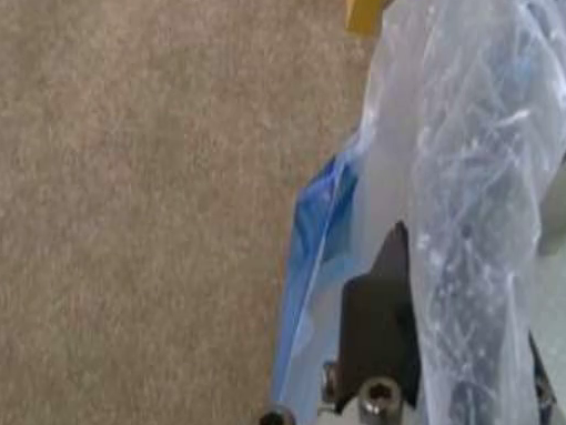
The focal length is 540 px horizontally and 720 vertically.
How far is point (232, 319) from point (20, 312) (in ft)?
0.486

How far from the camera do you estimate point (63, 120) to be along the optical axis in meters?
0.478

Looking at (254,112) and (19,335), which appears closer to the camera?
(19,335)

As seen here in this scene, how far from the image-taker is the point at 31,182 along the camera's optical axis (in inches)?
17.88

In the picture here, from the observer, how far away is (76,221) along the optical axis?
44.6cm

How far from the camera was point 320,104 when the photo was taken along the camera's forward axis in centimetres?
51.4

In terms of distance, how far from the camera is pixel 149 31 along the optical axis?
52.1cm

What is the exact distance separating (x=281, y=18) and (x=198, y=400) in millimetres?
289

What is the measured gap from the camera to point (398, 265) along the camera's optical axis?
0.421ft

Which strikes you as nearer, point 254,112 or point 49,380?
point 49,380

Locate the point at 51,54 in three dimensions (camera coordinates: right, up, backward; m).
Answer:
(-0.191, 0.098, -0.499)

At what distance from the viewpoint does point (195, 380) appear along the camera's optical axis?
41.0cm

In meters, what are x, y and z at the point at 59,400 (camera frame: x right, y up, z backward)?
(-0.153, -0.098, -0.396)

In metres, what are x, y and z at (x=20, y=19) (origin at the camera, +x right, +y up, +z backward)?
(-0.218, 0.121, -0.509)

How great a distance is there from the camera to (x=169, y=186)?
0.466 metres

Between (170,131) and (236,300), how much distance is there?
0.128 m

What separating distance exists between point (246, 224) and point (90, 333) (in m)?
0.133

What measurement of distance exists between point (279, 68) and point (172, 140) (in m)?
0.113

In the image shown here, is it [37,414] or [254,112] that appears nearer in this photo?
[37,414]

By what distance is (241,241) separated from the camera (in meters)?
0.455
